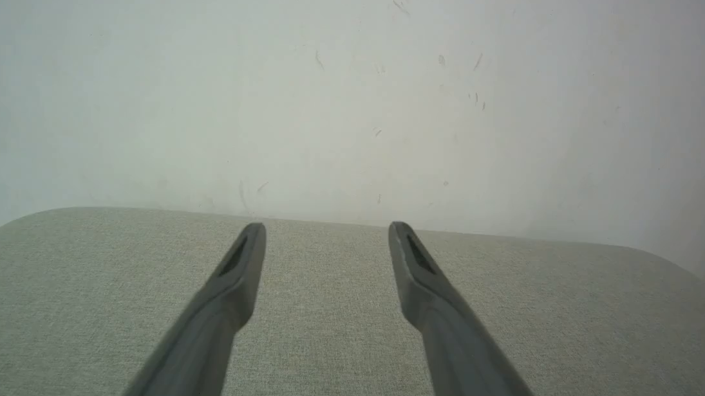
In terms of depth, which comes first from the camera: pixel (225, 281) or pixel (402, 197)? pixel (225, 281)
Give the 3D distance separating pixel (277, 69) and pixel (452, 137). about 335 mm
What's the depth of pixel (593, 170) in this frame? about 659 mm
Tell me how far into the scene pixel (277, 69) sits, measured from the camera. about 501 mm
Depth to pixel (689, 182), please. about 703 mm
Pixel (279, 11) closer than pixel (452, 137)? yes
